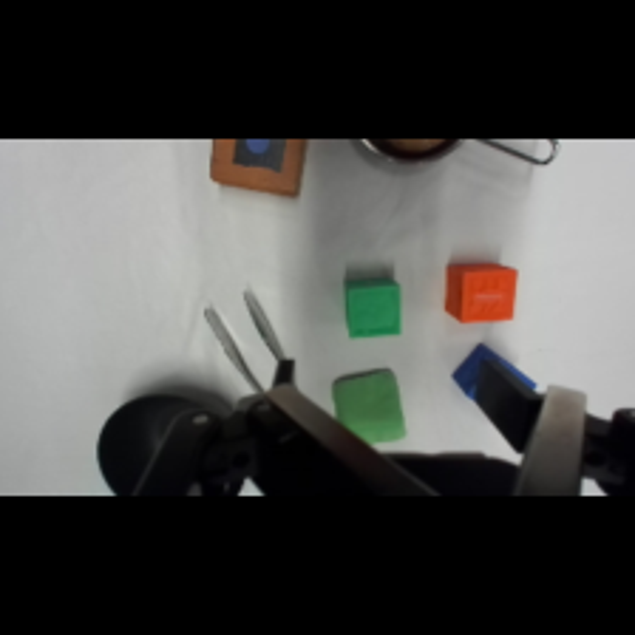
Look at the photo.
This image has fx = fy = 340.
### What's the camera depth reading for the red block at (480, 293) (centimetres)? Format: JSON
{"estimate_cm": 36.3}

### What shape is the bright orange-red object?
A cube.

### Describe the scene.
A gripper is over a white surface with several small objects on it, including colored blocks, a soft-looking green piece and metal tongs or tweezers. A wooden item with a dark patch and part of a round pan-like object with a wire handle are at the top edge. A round black object sits at the lower left.

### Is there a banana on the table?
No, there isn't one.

